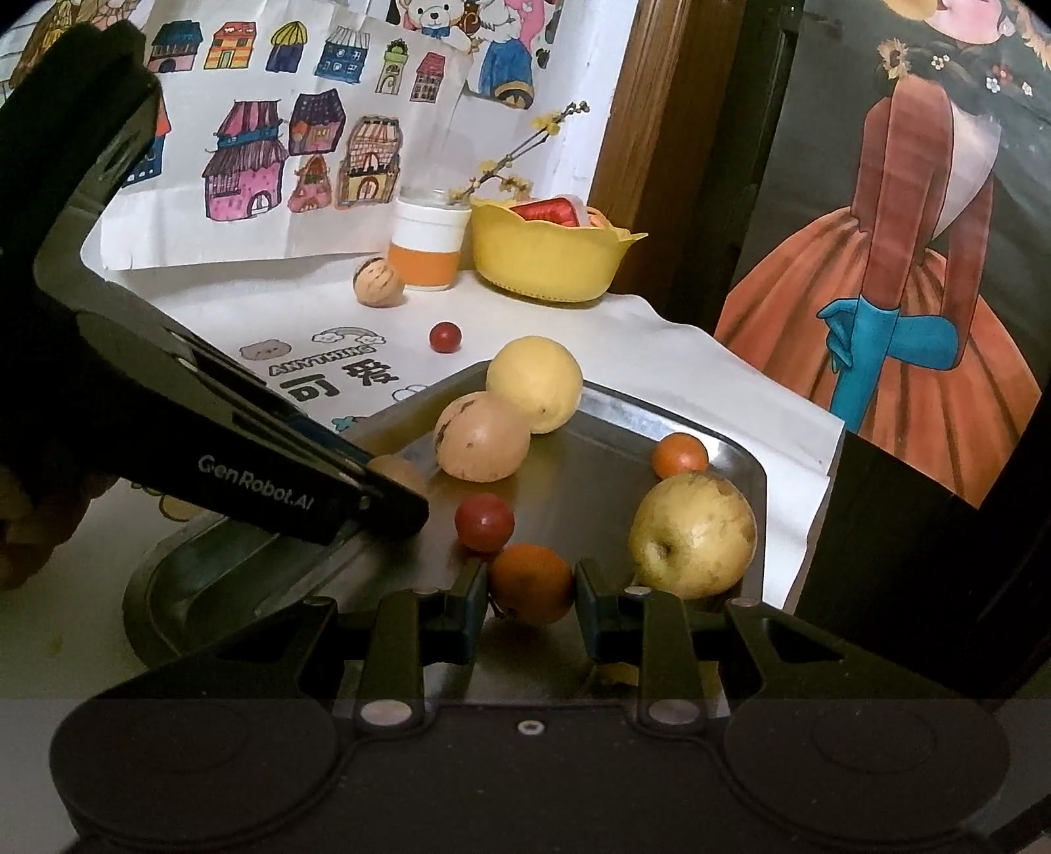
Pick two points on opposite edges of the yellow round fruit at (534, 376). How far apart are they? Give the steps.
True size ≈ 5.5 cm
Edge pixels: (504, 347), (573, 413)
Size in the image = √((573 − 504)² + (413 − 347)²) = 95 px
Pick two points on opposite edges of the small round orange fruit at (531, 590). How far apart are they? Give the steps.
True size ≈ 2.4 cm
Edge pixels: (531, 544), (531, 624)
Size in the image = 624 − 544 = 80 px
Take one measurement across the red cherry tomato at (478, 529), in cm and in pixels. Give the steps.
True size ≈ 2.4 cm
Edge pixels: (465, 547), (501, 499)
Size in the image = √((501 − 465)² + (547 − 499)²) = 60 px
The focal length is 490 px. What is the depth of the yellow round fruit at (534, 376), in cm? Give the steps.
Depth = focal length × true size ÷ size in the image = 490 × 5.5 ÷ 95 = 28.4 cm
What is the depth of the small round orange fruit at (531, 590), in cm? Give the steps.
Depth = focal length × true size ÷ size in the image = 490 × 2.4 ÷ 80 = 14.7 cm
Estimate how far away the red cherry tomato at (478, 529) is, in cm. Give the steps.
Depth = focal length × true size ÷ size in the image = 490 × 2.4 ÷ 60 = 19.6 cm
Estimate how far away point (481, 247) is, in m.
0.515
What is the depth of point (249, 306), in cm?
37.4
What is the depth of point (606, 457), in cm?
28.5
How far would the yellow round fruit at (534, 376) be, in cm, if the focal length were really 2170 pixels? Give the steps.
Depth = focal length × true size ÷ size in the image = 2170 × 5.5 ÷ 95 = 125.6 cm
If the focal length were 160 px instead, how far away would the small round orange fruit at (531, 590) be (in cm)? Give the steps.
Depth = focal length × true size ÷ size in the image = 160 × 2.4 ÷ 80 = 4.8 cm
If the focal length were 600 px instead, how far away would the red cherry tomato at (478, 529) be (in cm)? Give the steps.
Depth = focal length × true size ÷ size in the image = 600 × 2.4 ÷ 60 = 24.0 cm
